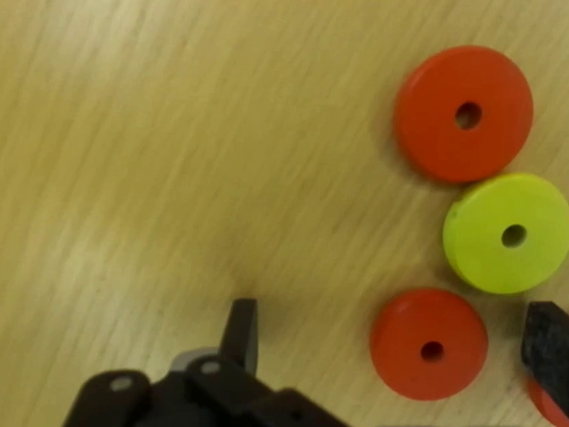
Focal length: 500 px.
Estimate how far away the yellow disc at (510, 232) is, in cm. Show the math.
Actual span ≈ 3.6 cm
Edge pixels: (450, 263), (567, 204)
Apparent span = √((567 − 450)² + (263 − 204)²) = 131 px
Distance from the camera = focal length × actual span ÷ apparent span = 500 × 3.6 ÷ 131 = 13.7 cm
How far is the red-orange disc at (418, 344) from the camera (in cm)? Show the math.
Actual span ≈ 3.7 cm
Edge pixels: (370, 344), (487, 344)
Apparent span = 487 − 370 = 117 px
Distance from the camera = focal length × actual span ÷ apparent span = 500 × 3.7 ÷ 117 = 15.8 cm
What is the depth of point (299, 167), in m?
0.147
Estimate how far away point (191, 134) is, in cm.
14.4
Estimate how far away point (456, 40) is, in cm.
13.8
